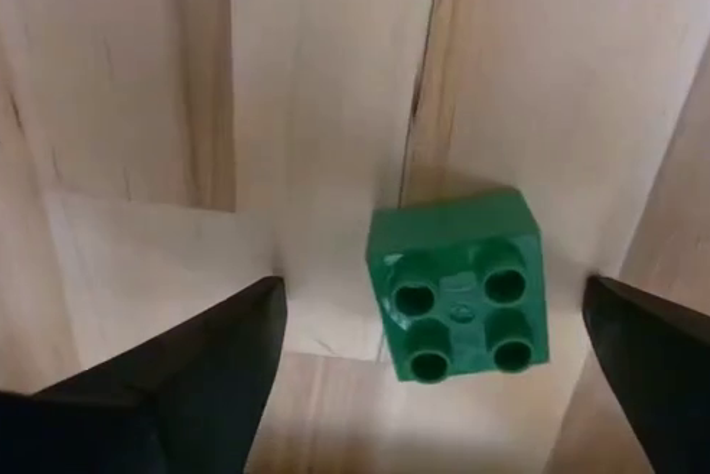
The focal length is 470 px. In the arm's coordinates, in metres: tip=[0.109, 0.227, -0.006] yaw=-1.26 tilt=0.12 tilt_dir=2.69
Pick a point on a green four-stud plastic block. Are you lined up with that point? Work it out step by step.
Green four-stud plastic block: at (461, 285)
Going straight down, the gripper lands at: (442, 293)
Error right in the picture: about 0.003 m
Error up in the picture: about 0.015 m
Picture right, in the arm's axes = (cos(yaw), sin(yaw)) = (cos(-1.26), sin(-1.26)) = (0.306, -0.952)
Picture up, in the arm's axes = (-sin(yaw), cos(yaw)) = (0.952, 0.306)
Move = error right * picture right + error up * picture up = 0.003 * (0.306, -0.952) + 0.015 * (0.952, 0.306) = (0.015, 0.002) m
New position = tip + move = (0.109, 0.227) + (0.015, 0.002) = (0.124, 0.229) m
Length of the move = sqrt(0.015^2 + 0.002^2) = 0.015 m
Lined up (within 0.02 m)? 0.015 < 0.02, so yes
